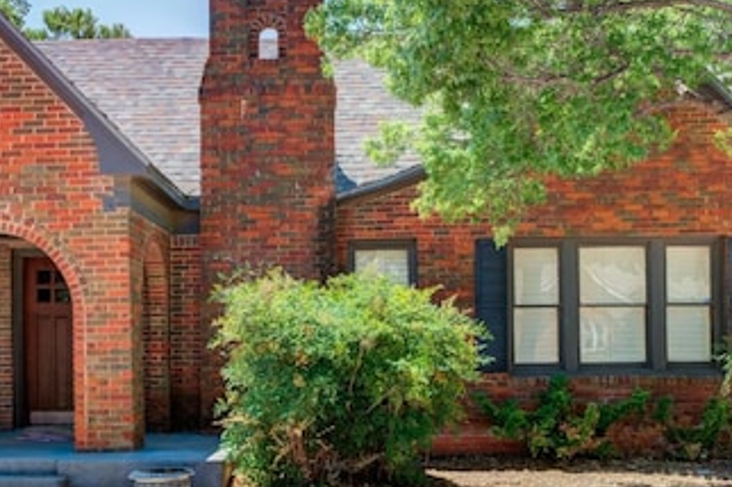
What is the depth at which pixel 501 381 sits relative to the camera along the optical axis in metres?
12.6

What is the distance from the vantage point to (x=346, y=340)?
9361mm

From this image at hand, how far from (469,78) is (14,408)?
7797 mm

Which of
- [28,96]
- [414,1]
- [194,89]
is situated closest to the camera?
[414,1]

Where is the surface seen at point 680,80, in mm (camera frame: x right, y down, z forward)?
(2926, -1514, 9700)

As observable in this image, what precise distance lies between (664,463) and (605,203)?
3245 mm

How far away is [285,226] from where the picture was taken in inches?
501

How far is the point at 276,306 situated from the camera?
31.6 feet

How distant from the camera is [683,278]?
13160 millimetres

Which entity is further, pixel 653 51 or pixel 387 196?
pixel 387 196

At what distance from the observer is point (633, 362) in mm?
12944

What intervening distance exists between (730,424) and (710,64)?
5206 mm

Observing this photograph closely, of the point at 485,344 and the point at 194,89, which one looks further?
the point at 194,89

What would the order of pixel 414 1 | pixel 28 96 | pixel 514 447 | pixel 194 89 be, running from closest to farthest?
pixel 414 1 → pixel 28 96 → pixel 514 447 → pixel 194 89

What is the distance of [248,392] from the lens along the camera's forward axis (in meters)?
9.55

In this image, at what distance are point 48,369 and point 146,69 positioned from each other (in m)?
5.35

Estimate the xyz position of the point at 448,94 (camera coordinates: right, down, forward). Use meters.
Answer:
(0.71, -1.28, 8.81)

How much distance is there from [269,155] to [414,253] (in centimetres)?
224

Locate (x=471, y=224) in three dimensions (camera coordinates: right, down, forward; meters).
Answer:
(1.32, -0.24, 12.83)

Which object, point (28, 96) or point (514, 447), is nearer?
point (28, 96)

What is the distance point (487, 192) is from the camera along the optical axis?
421 inches

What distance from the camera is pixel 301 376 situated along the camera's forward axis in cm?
932

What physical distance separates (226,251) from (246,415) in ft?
11.7
